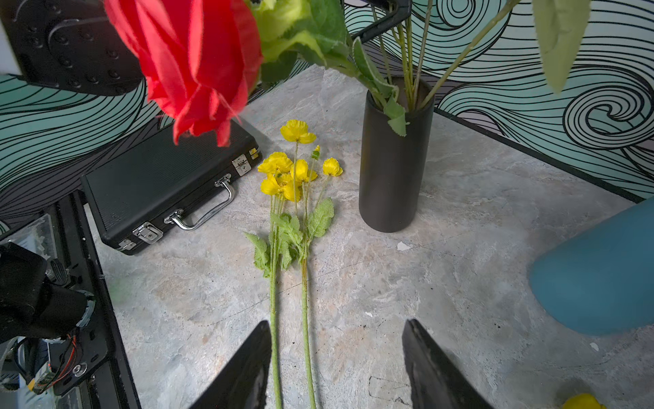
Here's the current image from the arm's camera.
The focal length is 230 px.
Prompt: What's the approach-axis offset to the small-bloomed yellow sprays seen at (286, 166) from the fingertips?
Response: 0.40 m

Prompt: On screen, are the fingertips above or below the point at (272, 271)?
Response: Below

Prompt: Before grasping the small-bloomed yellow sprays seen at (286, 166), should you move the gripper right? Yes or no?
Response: No

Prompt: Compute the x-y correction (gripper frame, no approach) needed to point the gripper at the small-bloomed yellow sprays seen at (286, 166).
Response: 0.10 m left / 0.07 m down

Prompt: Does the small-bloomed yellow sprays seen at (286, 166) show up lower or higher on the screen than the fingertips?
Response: Higher

